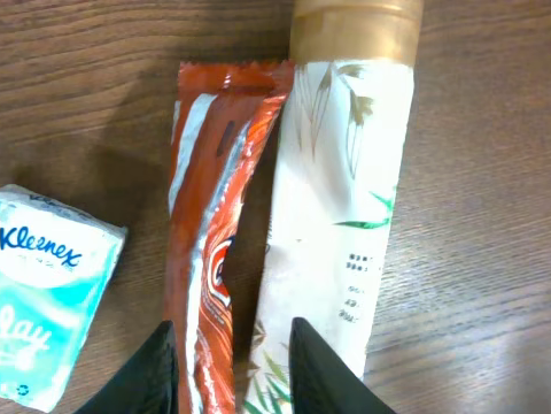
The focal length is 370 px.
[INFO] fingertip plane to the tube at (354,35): 6.8 cm.
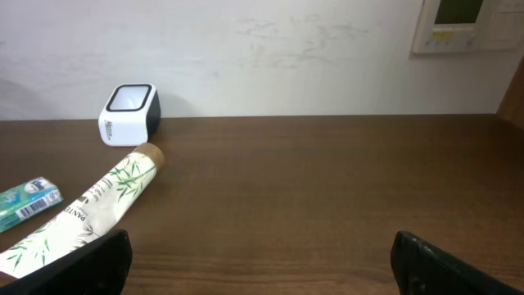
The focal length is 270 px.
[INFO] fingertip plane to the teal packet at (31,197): 21.1 cm.
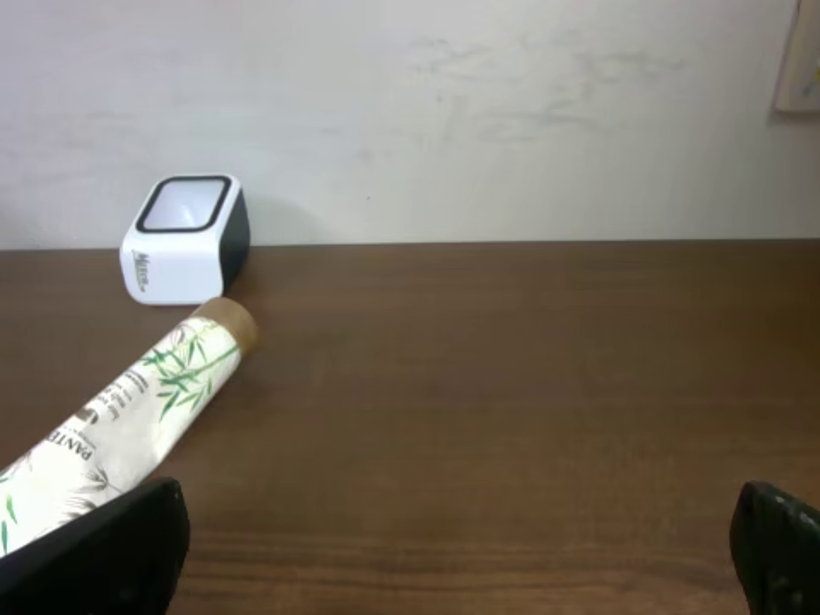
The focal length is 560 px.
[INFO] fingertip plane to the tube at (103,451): 16.2 cm.
